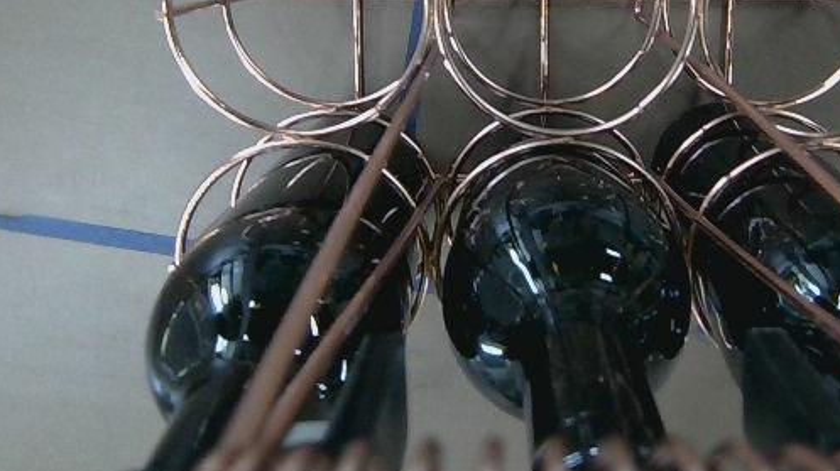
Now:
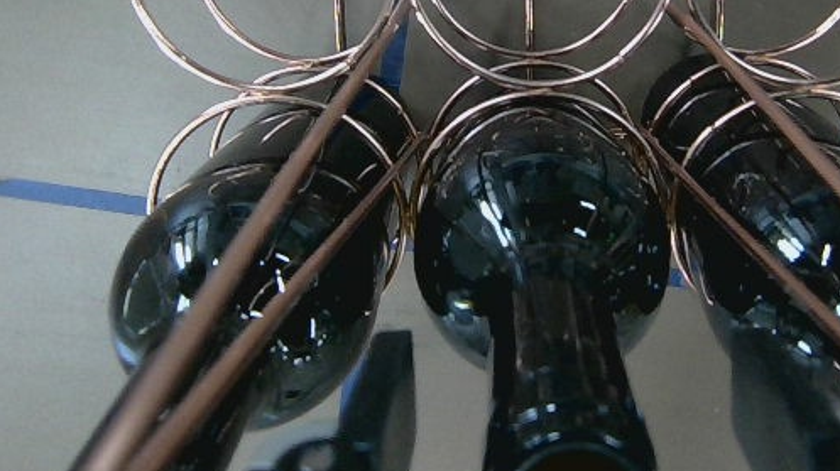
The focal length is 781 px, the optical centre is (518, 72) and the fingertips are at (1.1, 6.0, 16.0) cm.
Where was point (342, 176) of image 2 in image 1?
[368, 219]
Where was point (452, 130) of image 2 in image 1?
[475, 177]
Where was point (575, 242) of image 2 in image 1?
[602, 288]
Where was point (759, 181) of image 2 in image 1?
[773, 226]
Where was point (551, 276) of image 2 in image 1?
[581, 321]
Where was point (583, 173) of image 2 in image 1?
[606, 220]
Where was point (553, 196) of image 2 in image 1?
[579, 244]
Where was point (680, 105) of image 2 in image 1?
[691, 152]
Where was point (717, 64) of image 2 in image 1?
[731, 115]
